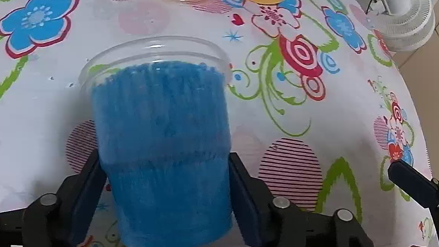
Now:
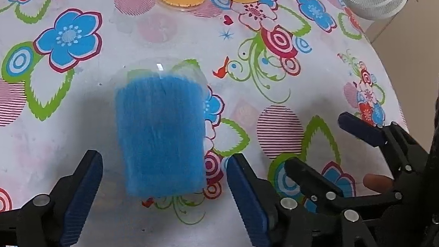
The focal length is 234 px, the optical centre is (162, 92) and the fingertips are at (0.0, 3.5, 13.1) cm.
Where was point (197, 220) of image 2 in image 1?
out of view
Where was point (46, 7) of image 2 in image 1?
out of view
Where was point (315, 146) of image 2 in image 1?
[334, 200]
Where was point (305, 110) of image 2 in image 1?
[327, 149]
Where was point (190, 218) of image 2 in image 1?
out of view
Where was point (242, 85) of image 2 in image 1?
[246, 105]
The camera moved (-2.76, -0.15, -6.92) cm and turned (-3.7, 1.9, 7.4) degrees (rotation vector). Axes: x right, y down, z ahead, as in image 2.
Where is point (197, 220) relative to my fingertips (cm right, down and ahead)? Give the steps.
Same point in image 1: out of view, so can't triangulate
Estimated depth ~ 17.3 cm
Right of the camera ~ 2.9 cm
Down from the camera ~ 10.6 cm
From the fingertips = (right, down, depth) - fingertips = (2.9, 10.6, 17.3) - (0.0, 3.5, 13.1) = (2.9, 7.1, 4.2) cm
Would closing now pinch that exact spot? no
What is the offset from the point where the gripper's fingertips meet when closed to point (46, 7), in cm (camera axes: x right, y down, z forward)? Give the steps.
Same point in image 1: out of view, so can't triangulate
Estimated depth ~ 28.0 cm
Right of the camera ~ -16.0 cm
Down from the camera ~ -11.9 cm
From the fingertips = (right, down, depth) - fingertips = (-16.0, -11.9, 28.0) - (0.0, 3.5, 13.1) = (-16.0, -15.4, 14.9) cm
Would closing now pinch that exact spot? no
